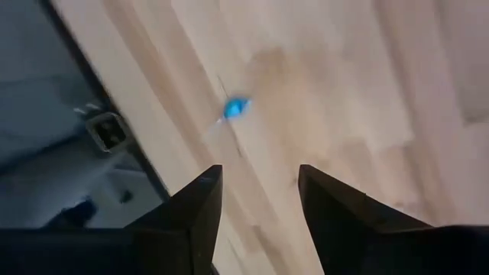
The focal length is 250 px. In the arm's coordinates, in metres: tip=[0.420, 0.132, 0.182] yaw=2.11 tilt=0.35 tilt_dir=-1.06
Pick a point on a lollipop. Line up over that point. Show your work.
Lollipop: pixel (234, 108)
Going straight down, the gripper lands at: (311, 99)
Gap right in the image ≈ -0.084 m
Gap up in the image ≈ -0.015 m
Image right, in the arm's axes = (cos(yaw), sin(yaw)) = (cos(2.11), sin(2.11)) = (-0.513, 0.858)
Image up, in the arm's axes = (-sin(yaw), cos(yaw)) = (-0.858, -0.513)
Move = gap right × image right + gap up × image up = -0.084 × (-0.513, 0.858) + (-0.015) × (-0.858, -0.513) = (0.056, -0.064) m
Target = tip + move = (0.420, 0.132) + (0.056, -0.064) = (0.476, 0.068) m
Distance to move = √(0.056² + (-0.064)²) = 0.085 m
Lined up to begin with (within 0.02 m)? 0.085 ≥ 0.02, so no
